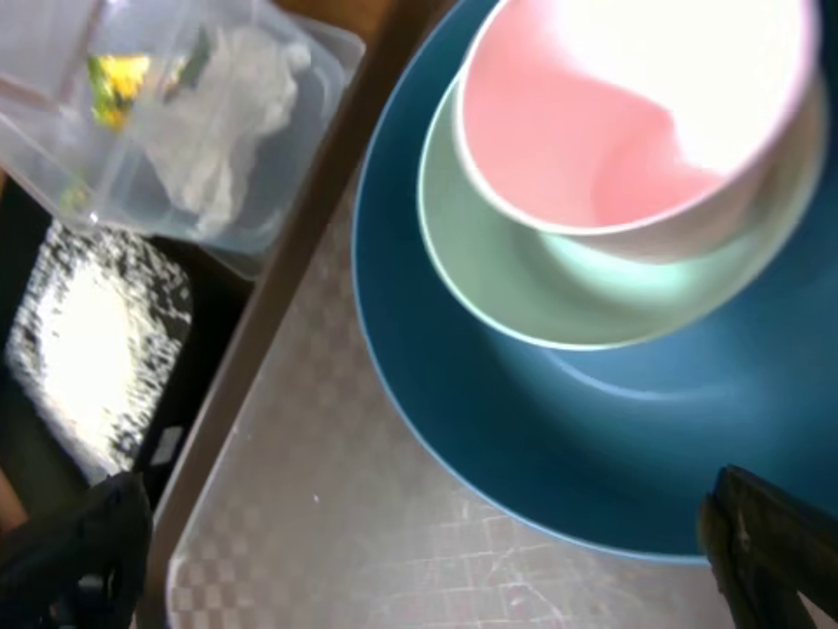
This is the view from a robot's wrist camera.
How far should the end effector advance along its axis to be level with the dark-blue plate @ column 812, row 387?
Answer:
roughly 0.072 metres
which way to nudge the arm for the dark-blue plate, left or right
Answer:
right
